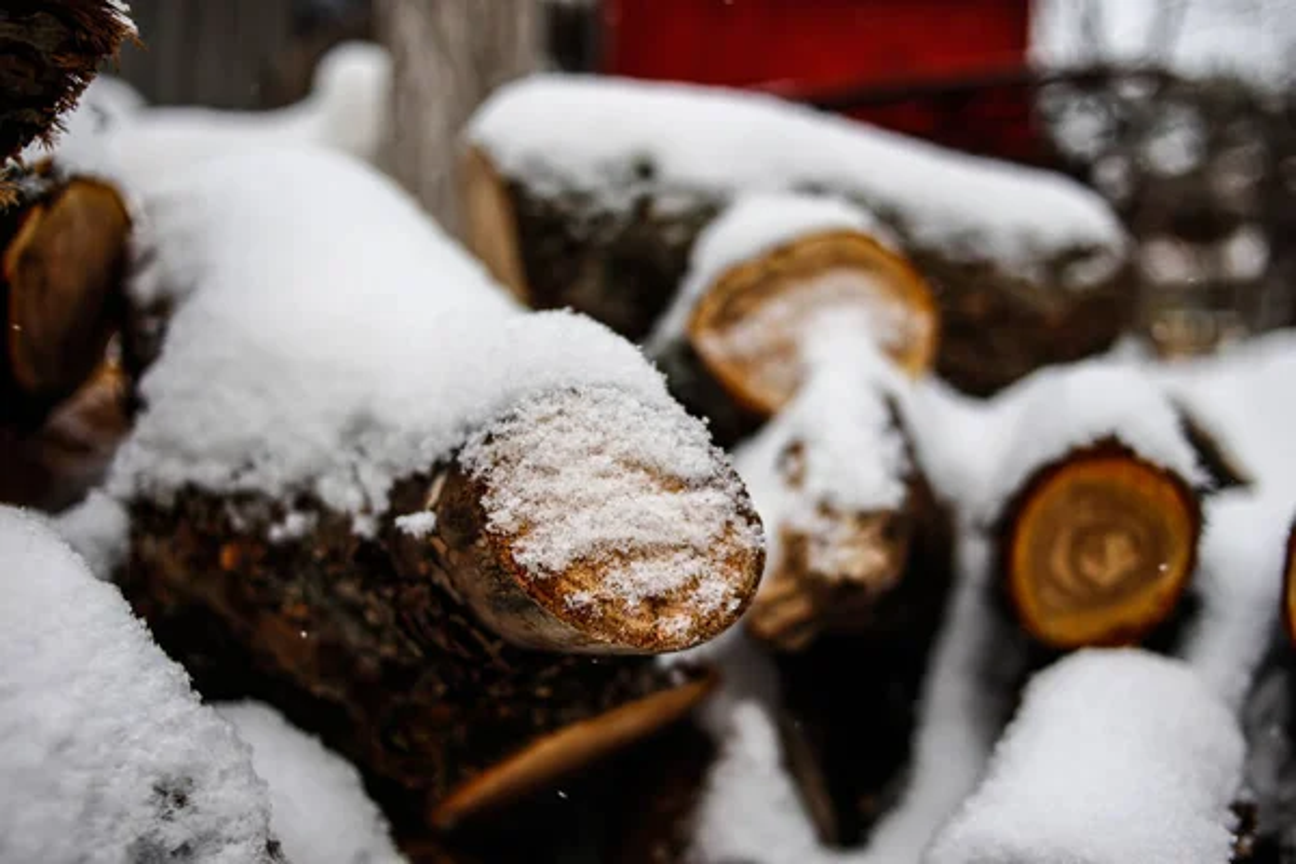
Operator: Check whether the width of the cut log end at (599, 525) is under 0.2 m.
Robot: yes
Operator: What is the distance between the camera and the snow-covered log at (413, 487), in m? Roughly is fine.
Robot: 0.38 m
